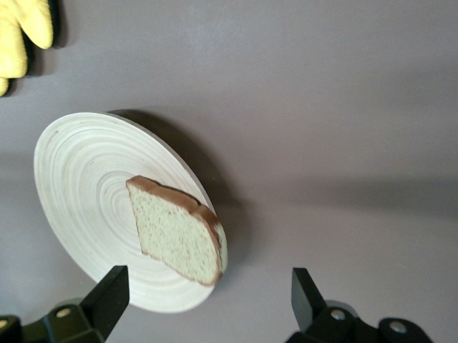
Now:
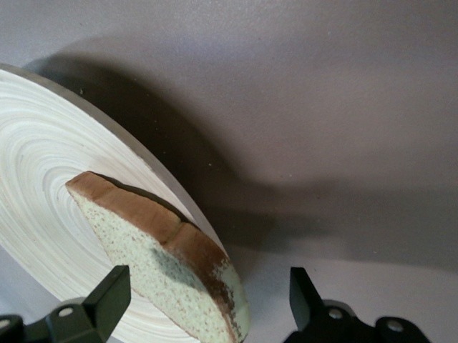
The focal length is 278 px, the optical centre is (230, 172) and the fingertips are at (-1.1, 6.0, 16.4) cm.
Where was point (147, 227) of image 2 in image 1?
[182, 204]
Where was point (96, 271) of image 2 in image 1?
[117, 247]
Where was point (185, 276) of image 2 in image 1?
[199, 230]
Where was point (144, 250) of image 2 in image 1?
[175, 219]
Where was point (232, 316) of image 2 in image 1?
[220, 253]
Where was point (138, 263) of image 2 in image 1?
[165, 230]
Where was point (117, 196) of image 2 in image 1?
[161, 189]
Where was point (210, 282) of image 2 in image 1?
[212, 232]
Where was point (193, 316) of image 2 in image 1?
[195, 260]
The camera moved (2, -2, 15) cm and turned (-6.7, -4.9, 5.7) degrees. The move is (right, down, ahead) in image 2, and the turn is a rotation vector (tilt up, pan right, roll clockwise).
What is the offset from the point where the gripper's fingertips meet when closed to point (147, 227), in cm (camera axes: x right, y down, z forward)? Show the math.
In image 1: (182, 204)
Lens distortion: small
With the camera's turn undone = (182, 204) rotated by (6.7, 4.9, -5.7) degrees = (208, 175)
Parallax in x = 208 − 147 = 61 px
Pixels from centre = 208 − 230 = -22 px
Depth = (focal length × move right − pixels from centre × move ahead) / parallax = (278 × 2 − (-22) × 15) / 61 = (556 − (-330)) / 61 = 886 / 61 = 14.5 cm
Right of the camera = (x − centre x) × depth / focal length = (147 − 230) × 14.5 / 278 = -4.3 cm
Down from the camera = (y − centre y) × depth / focal length = (227 − 172) × 14.5 / 278 = 2.9 cm
Offset = (right, down, depth) − fingertips = (-4.3, 2.9, 14.5) − (-1.1, 6.0, 16.4) = (-3.2, -3.1, -1.9) cm
Between the fingers? no
